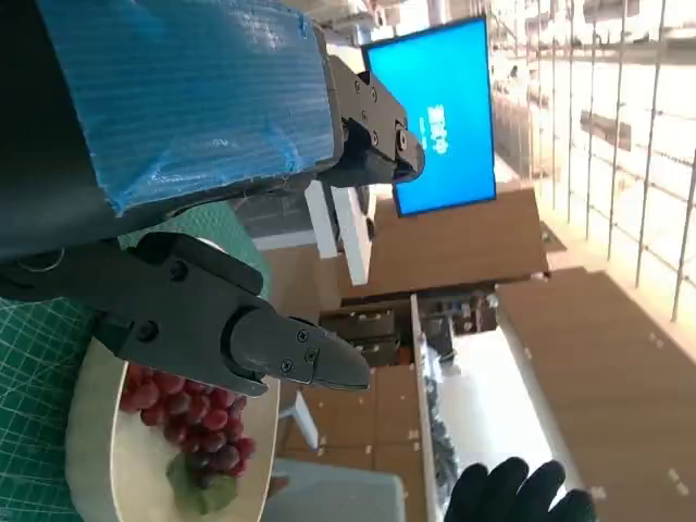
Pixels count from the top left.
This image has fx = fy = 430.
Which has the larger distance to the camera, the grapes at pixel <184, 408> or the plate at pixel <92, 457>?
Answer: grapes
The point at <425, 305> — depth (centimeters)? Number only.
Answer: 360.8
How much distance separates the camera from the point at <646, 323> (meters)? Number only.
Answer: 2.731
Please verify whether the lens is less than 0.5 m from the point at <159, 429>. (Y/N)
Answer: Y.
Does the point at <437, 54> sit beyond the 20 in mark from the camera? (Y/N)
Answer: Y.
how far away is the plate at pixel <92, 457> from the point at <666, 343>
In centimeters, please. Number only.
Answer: 313.5
